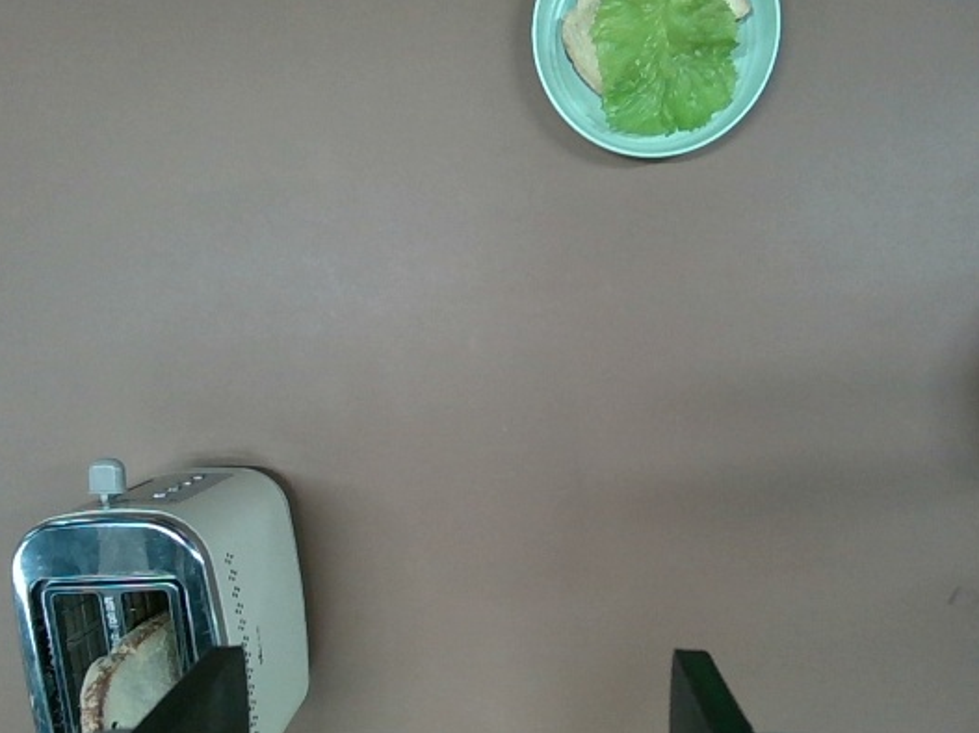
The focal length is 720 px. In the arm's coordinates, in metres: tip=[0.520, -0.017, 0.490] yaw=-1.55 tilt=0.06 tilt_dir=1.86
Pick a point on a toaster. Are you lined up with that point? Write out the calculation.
Toaster: pixel (190, 548)
Going straight down, the gripper lands at: (527, 433)
Error right in the image ~ -0.234 m
Error up in the image ~ -0.060 m
Image right, in the arm's axes = (cos(yaw), sin(yaw)) = (cos(-1.55), sin(-1.55)) = (0.021, -1.000)
Image up, in the arm's axes = (-sin(yaw), cos(yaw)) = (1.000, 0.021)
Move = error right * image right + error up * image up = -0.234 * (0.021, -1.000) + (-0.060) * (1.000, 0.021) = (-0.065, 0.233) m
Target = tip + move = (0.520, -0.017) + (-0.065, 0.233) = (0.455, 0.216) m
Length of the move = sqrt((-0.065)**2 + 0.233**2) = 0.242 m
Lined up (within 0.02 m)? 0.242 >= 0.02, so no
